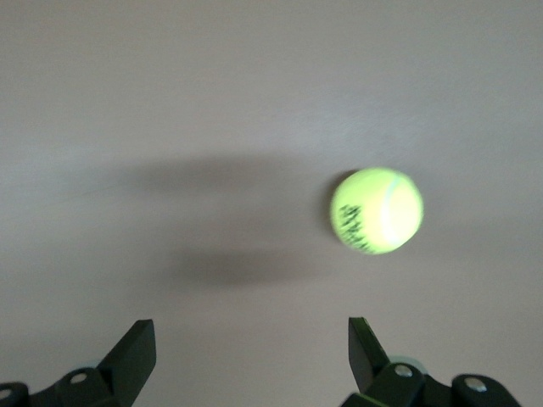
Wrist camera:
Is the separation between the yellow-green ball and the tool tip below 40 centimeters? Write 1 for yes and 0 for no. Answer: 1
